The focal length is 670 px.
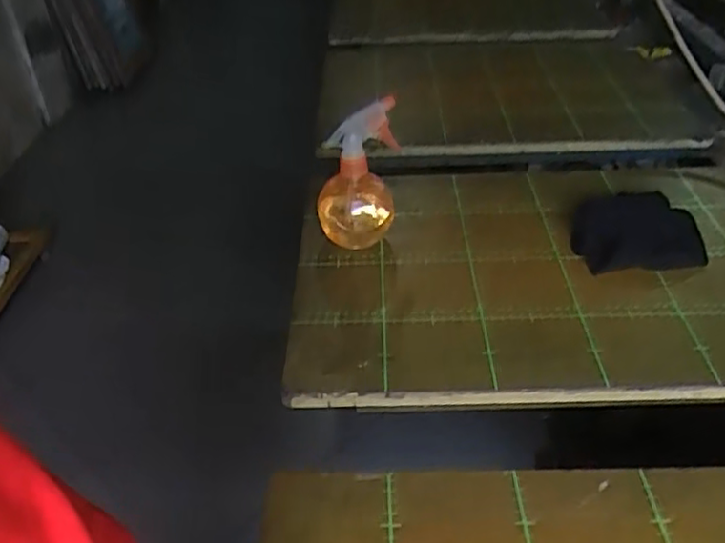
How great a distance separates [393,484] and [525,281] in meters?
0.330

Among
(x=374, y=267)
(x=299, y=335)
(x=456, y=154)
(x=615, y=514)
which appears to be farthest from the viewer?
(x=456, y=154)

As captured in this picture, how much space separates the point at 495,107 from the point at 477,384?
55.7cm

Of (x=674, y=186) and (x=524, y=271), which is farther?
(x=674, y=186)

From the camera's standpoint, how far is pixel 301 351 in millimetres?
663

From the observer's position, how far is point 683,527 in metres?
0.500

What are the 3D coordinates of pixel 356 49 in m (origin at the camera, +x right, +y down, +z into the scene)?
(-0.013, -0.456, 1.372)

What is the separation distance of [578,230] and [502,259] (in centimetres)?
9.4

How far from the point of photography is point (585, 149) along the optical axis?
0.981 meters

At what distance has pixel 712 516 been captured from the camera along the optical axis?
50.5cm

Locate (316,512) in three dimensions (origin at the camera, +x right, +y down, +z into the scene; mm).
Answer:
(-36, 189, 523)

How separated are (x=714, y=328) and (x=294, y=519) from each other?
44.3cm

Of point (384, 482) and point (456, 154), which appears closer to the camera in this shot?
point (384, 482)

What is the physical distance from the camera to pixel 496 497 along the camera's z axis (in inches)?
20.56

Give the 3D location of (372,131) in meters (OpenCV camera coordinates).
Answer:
(0.011, -0.148, 0.709)

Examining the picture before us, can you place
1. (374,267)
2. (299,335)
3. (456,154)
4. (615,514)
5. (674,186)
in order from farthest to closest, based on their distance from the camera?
(456,154)
(674,186)
(374,267)
(299,335)
(615,514)

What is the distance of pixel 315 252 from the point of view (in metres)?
0.786

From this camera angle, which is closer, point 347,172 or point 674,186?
point 347,172

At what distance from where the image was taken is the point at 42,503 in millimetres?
272

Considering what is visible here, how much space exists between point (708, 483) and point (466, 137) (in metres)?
0.611

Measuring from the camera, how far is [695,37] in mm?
1177

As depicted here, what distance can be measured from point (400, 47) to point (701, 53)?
0.565 metres

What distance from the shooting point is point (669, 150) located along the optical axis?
982mm
